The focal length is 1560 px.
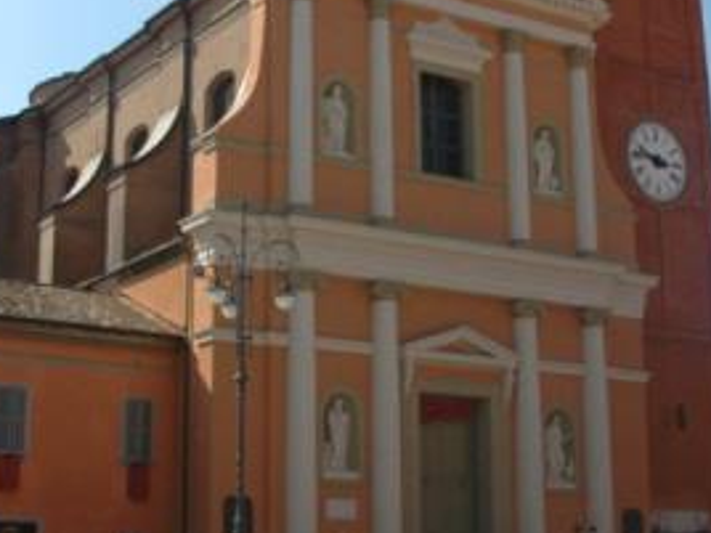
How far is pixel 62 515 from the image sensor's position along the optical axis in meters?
23.4

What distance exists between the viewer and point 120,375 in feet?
80.1

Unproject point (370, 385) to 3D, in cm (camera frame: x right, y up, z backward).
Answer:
(23, -195, -2550)

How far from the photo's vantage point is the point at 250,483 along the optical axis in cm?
2402

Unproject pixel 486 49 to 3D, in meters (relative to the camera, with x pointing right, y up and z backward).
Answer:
(2.39, 3.96, -28.42)

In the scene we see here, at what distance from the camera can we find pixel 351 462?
2506 cm

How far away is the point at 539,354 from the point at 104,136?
10773 millimetres

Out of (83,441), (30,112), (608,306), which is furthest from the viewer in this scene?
(30,112)

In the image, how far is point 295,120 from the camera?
25714mm

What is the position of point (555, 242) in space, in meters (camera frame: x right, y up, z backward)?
(3.62, 0.43, -28.35)

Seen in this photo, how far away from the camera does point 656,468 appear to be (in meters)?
30.3

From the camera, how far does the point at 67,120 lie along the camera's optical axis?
34.7m

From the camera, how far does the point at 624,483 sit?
91.8 feet

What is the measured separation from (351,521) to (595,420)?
5329 mm

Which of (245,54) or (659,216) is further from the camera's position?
(659,216)

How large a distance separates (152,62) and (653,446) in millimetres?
12395

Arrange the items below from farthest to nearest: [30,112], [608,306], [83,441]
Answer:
[30,112] → [608,306] → [83,441]

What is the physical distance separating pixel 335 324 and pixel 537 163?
5680 millimetres

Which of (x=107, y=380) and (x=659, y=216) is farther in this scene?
(x=659, y=216)

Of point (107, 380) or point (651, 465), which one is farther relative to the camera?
point (651, 465)

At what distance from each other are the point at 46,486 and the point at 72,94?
1333 cm

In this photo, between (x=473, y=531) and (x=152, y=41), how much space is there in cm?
1158

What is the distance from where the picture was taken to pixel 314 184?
25695 millimetres
